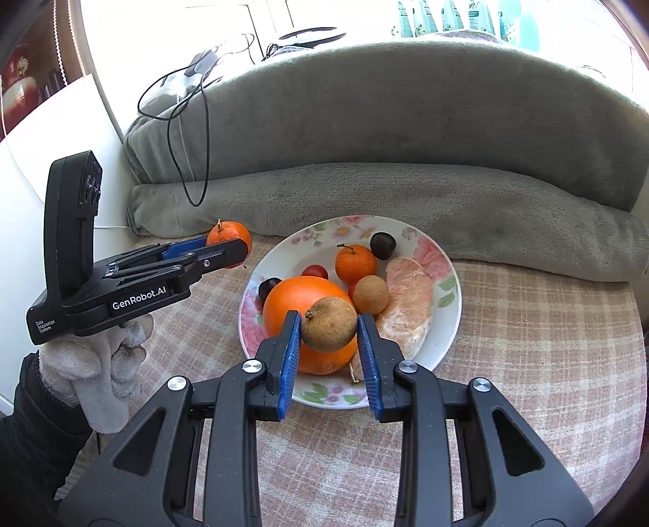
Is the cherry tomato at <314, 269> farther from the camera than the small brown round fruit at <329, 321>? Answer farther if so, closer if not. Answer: farther
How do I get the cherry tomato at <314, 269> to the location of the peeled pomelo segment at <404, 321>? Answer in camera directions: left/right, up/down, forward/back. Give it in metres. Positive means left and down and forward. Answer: -0.060, +0.029, -0.076
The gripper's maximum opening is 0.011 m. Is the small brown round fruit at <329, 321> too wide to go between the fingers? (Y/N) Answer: Y
